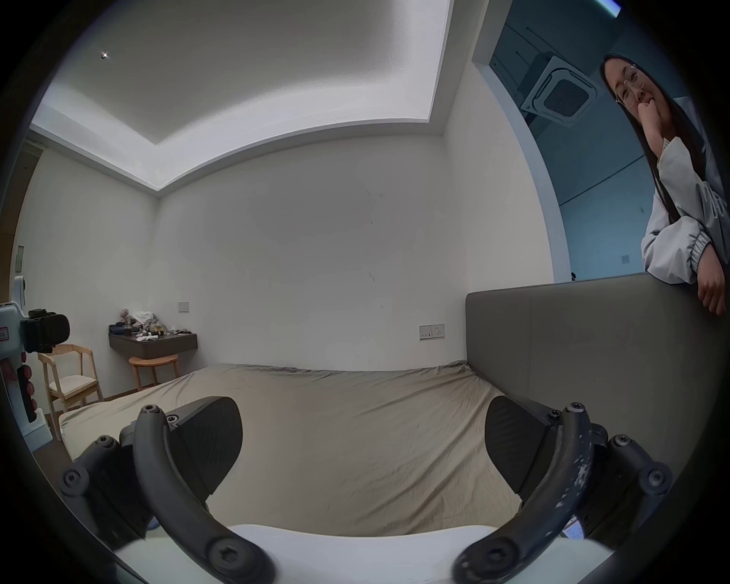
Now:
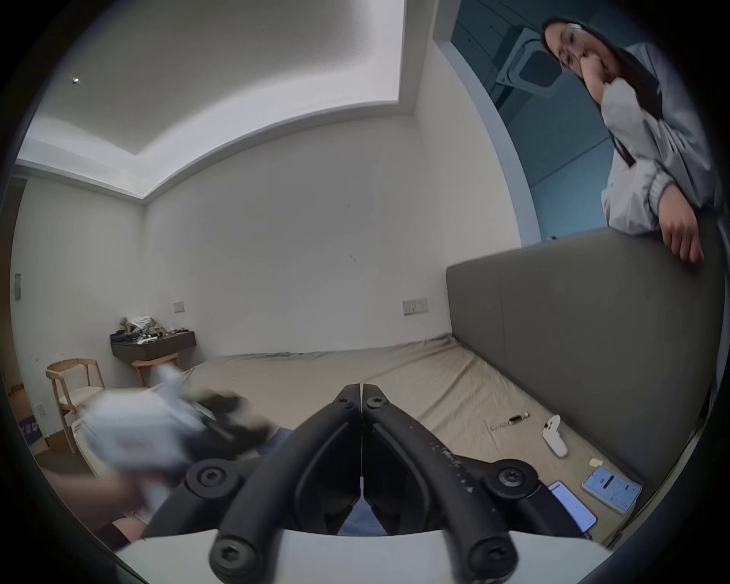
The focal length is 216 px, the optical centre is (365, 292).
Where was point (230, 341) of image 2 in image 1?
[234, 350]
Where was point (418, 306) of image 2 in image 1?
[435, 331]
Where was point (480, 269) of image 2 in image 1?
[508, 301]
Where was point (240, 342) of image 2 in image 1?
[245, 352]
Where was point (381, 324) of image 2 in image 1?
[395, 348]
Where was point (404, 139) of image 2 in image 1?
[431, 160]
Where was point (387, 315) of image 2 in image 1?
[402, 339]
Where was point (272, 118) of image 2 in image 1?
[299, 125]
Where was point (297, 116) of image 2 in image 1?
[325, 125]
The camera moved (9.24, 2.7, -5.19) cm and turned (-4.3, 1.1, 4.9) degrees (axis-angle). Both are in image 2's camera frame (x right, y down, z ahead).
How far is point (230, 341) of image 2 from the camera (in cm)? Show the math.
Same point in image 1: (234, 350)
Lens distortion: too large to triangulate
Depth ≈ 159.9 cm
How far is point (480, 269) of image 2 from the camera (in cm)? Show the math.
Same point in image 1: (508, 301)
Lens distortion: too large to triangulate
Depth ≈ 87.8 cm
